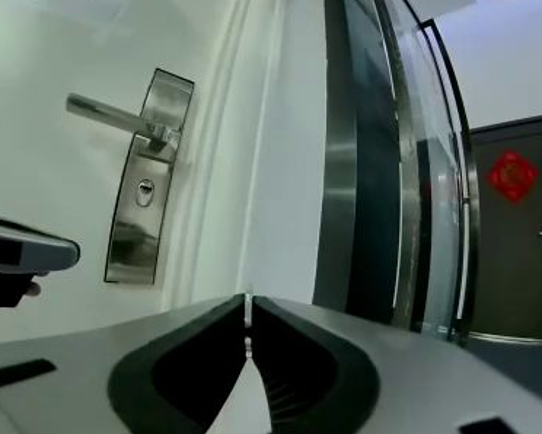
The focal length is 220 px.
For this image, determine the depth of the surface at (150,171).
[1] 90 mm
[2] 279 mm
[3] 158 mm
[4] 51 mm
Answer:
2
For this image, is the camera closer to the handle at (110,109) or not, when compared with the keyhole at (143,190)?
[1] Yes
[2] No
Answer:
1
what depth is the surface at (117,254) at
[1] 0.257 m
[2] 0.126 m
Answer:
1
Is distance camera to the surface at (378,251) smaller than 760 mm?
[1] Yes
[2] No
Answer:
1
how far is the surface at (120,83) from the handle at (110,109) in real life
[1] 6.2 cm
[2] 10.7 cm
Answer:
2
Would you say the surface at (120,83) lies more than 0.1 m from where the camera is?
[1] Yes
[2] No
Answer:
1
